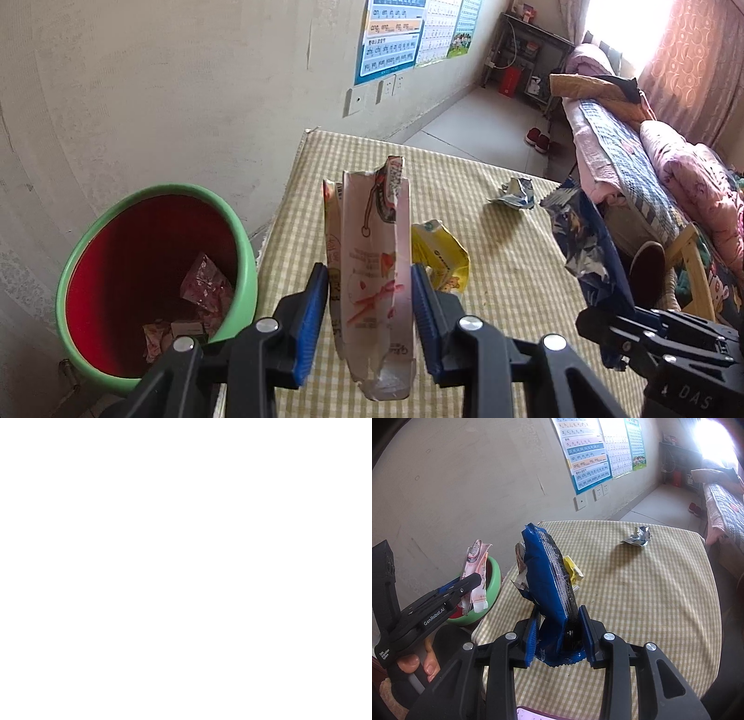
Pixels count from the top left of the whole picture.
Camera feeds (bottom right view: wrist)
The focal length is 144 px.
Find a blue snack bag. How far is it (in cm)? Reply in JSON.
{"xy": [551, 585], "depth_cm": 9.9}
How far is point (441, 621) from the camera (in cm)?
9.3
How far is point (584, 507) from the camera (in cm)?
80.7
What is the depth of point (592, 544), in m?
0.36
